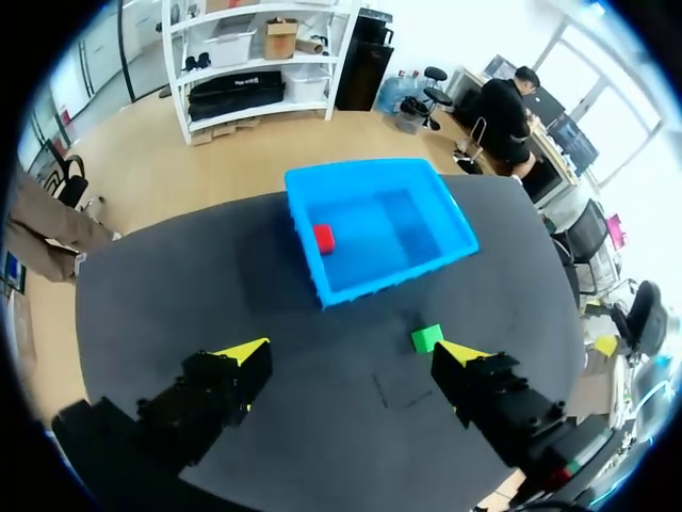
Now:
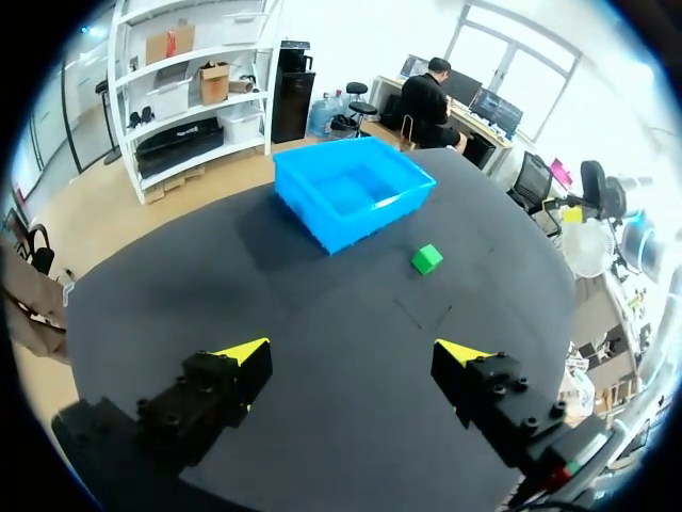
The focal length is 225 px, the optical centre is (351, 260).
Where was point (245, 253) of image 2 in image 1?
[238, 282]
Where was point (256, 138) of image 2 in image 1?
[319, 101]
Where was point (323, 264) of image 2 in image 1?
[314, 317]
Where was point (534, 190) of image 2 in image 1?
[586, 240]
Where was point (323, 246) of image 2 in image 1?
[318, 295]
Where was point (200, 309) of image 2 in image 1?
[187, 330]
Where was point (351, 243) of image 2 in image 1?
[350, 299]
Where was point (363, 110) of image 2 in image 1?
[438, 98]
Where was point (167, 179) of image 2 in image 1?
[218, 125]
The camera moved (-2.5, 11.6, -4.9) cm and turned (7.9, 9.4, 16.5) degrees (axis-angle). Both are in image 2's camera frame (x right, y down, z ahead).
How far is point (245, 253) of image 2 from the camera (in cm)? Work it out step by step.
Same point in image 1: (238, 282)
Lens distortion: too large to triangulate
Depth by eye ≈ 27.3 cm
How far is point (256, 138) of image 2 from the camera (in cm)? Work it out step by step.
Same point in image 1: (319, 101)
Lens distortion: too large to triangulate
Depth by eye ≈ 146.3 cm
